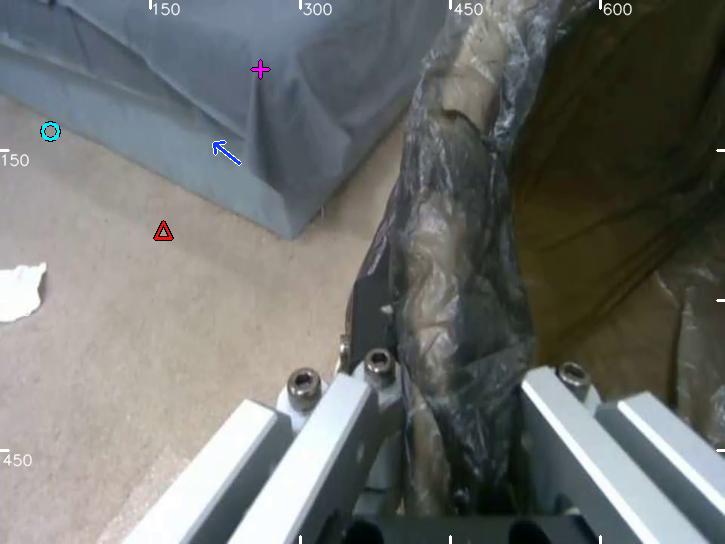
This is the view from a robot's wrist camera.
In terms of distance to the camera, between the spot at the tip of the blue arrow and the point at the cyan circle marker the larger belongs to the point at the cyan circle marker.
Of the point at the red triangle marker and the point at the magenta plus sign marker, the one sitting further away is the point at the red triangle marker.
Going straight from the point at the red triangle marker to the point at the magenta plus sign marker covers 40.3cm.
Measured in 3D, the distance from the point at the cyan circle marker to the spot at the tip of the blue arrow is 74.3cm.
